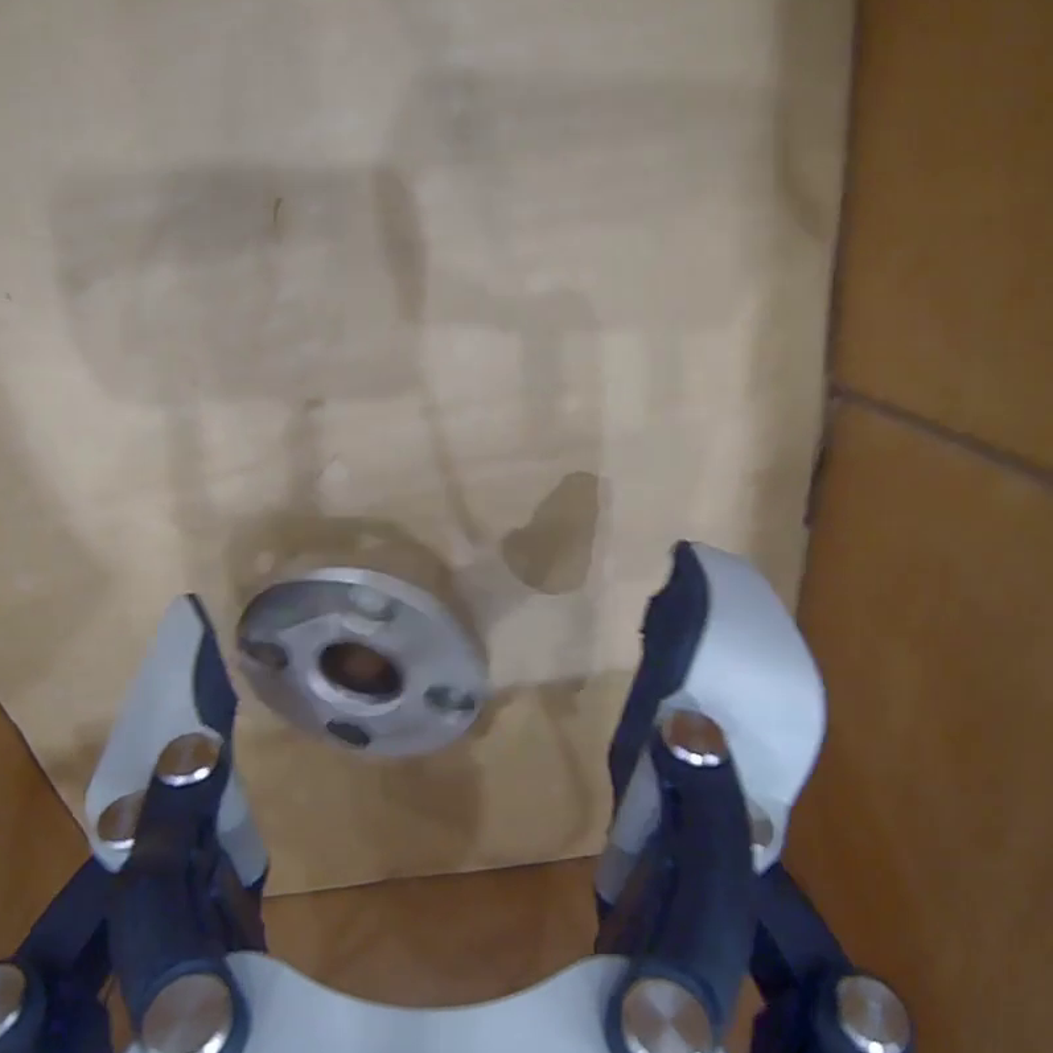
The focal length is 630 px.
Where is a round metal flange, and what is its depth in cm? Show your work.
Location: (358, 673)
Endpoints: (242, 616), (483, 702)
Span in the image = √((483 - 242)² + (702 - 616)²) = 256 px
Actual span ≈ 6.1 cm
Distance from the camera = focal length · actual span / span in the image = 630 · 6.1 / 256 = 15.0 cm
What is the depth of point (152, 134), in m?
0.107
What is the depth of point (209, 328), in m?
0.124
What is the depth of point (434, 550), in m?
0.151
